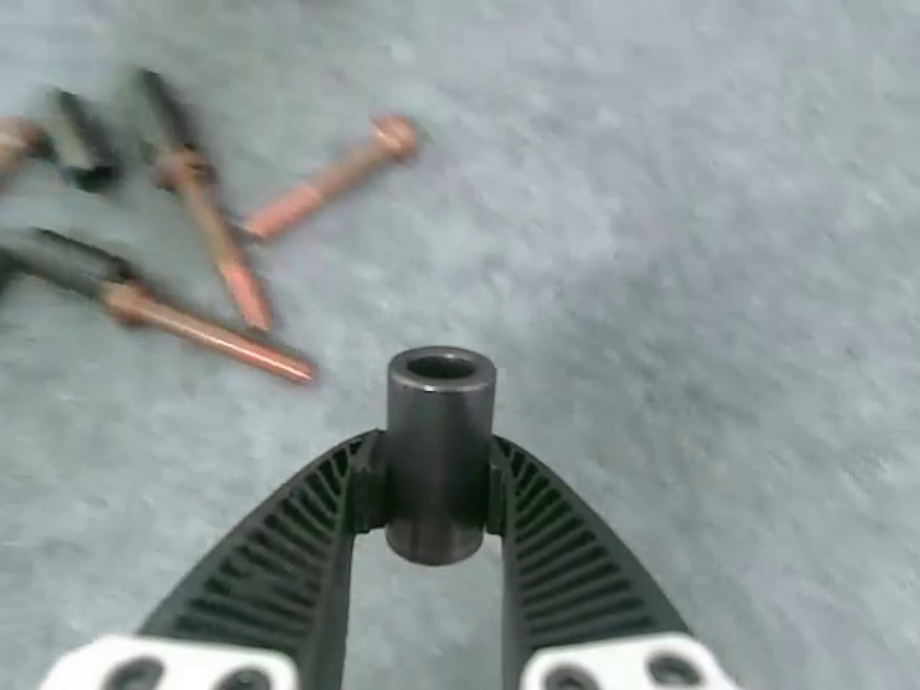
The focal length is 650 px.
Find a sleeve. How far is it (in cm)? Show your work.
Location: (442, 410)
Edge pixels: (441, 347), (441, 564)
Size in the image = 564 - 347 = 217 px
Physical size ~ 4.2 cm
Depth = focal length * physical size / size in the image = 650 * 4.2 / 217 = 12.6 cm
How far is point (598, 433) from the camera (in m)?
0.243
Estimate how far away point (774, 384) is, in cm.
25.2
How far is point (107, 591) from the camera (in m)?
0.219
